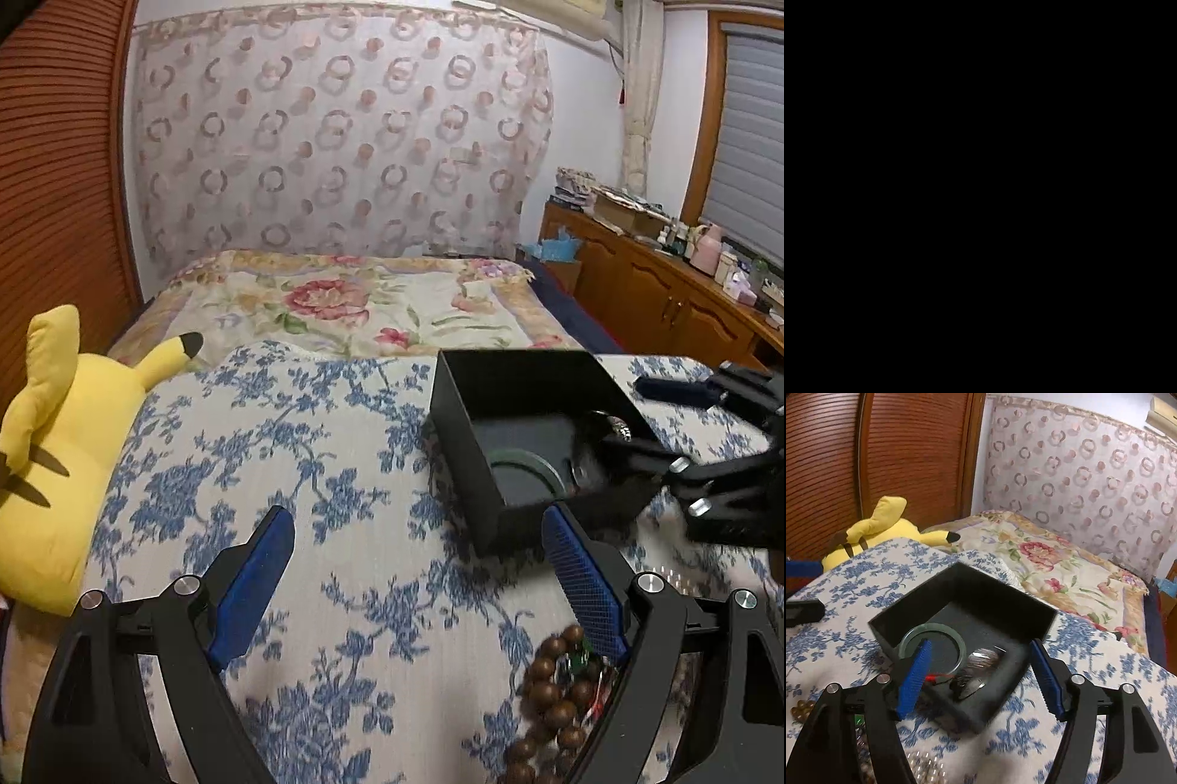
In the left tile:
Find the distance between the wooden beads seen at [547, 681] and the camera. (Unit: m) Just the number. 0.123
Estimate how far from the lens the blue-flowered cloth seen at [298, 434] is. (Unit: m) Just the number. 0.263
Next: point [592, 175] or point [234, 681], which is closer to the camera? point [234, 681]
Tell me: point [201, 312] or point [339, 374], which is nearer the camera? point [339, 374]
Identify the one closer to the camera: point [339, 552] or point [694, 224]. point [339, 552]
